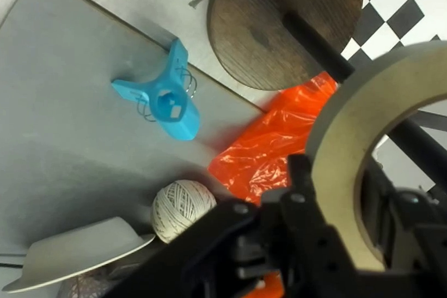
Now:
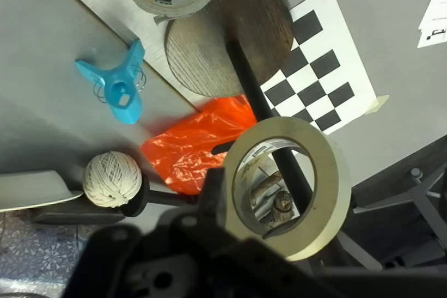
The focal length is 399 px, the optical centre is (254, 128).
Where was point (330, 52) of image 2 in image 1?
[409, 1]
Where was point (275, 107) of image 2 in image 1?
hidden
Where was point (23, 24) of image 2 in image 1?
[41, 51]
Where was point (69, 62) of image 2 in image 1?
[104, 85]
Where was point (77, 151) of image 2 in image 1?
[138, 188]
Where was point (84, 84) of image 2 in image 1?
[126, 107]
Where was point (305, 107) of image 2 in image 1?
hidden
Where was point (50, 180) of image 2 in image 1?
[116, 229]
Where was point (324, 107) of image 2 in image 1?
hidden
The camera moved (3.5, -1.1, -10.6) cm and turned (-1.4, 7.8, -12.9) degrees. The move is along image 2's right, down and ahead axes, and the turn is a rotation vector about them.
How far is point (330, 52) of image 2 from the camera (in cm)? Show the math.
In image 1: (409, 1)
Lens distortion: small
Corrected for the turn = (409, 1) rotated by (1.4, -7.8, 12.9) degrees = (375, 27)
Disparity in x = 375 - 330 = 45 px
Pixels from centre = 375 - 254 = 121 px
Depth = (focal length * move right - pixels from centre * move ahead) / disparity = (399 * 3.5 - 121 * (-10.6)) / 45 = (1396.5 - (-1282.6)) / 45 = 2679.1 / 45 = 59.5 cm
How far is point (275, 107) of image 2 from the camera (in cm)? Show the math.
In image 1: hidden, so can't triangulate
Depth by eye ~ 65.2 cm
